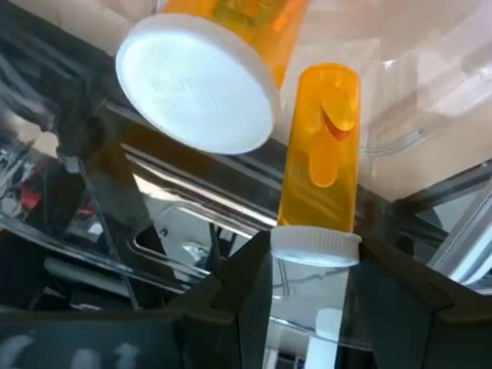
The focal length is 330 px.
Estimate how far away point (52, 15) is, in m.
0.165
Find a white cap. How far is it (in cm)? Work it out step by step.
Pixel: (316, 246)
Endpoints: (271, 241), (358, 251)
Span in the image = √((358 - 271)² + (251 - 241)²) = 88 px
Real span ≈ 2.4 cm
Distance from the camera = focal length · real span / span in the image = 330 · 2.4 / 88 = 9.0 cm
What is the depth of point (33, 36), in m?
0.161
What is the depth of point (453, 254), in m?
0.187
